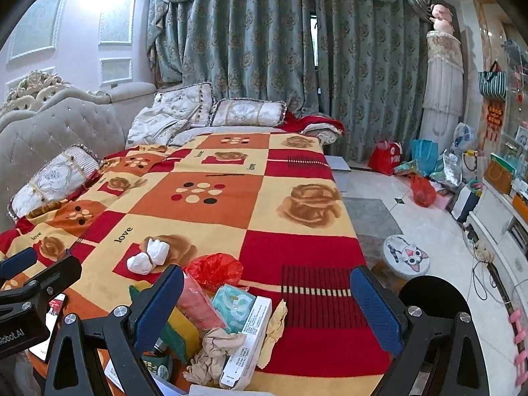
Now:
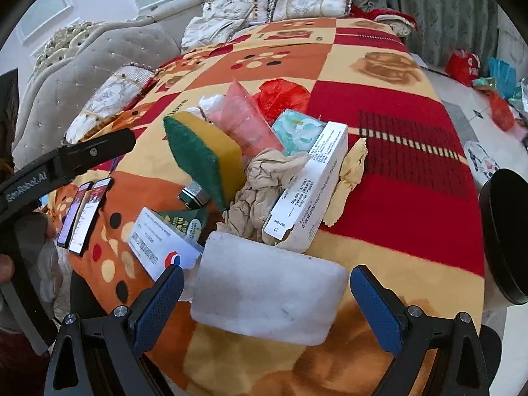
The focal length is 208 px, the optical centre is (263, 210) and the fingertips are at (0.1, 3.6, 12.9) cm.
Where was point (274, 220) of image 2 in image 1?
[226, 375]
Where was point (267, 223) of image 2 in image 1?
[222, 377]
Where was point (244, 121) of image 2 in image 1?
[197, 306]
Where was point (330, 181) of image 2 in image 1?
[260, 342]
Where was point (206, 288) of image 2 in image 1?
out of view
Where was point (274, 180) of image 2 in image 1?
[223, 351]
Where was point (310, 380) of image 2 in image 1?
out of view
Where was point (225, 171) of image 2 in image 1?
[189, 345]
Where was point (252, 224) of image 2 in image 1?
[210, 376]
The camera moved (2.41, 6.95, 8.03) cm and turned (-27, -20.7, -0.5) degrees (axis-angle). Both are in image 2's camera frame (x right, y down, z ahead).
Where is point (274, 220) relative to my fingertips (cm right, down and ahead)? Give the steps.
Match in image 1: (226, 375)
Lens distortion: too large to triangulate
Estimated depth: about 13.8 cm
Right of the camera = (x - centre x) * depth / focal length = (274 - 263) * 13.8 / 208 = 0.7 cm
Down from the camera = (y - centre y) * depth / focal length = (220 - 210) * 13.8 / 208 = 0.7 cm
Offset = (right, down, depth) - fingertips = (0.7, 0.7, 13.8) - (0.1, 3.6, 12.9) = (0.6, -2.9, 0.9) cm
If I closed now, would that point be between the fingertips? no
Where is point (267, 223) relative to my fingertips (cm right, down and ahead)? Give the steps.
Match in image 1: (222, 377)
Lens distortion: too large to triangulate
Estimated depth: about 13.9 cm
Right of the camera = (x - centre x) * depth / focal length = (267 - 263) * 13.9 / 208 = 0.3 cm
Down from the camera = (y - centre y) * depth / focal length = (223 - 210) * 13.9 / 208 = 0.9 cm
Offset = (right, down, depth) - fingertips = (0.3, 0.9, 13.9) - (0.1, 3.6, 12.9) = (0.2, -2.7, 1.0) cm
If I closed now, would that point be between the fingertips? no
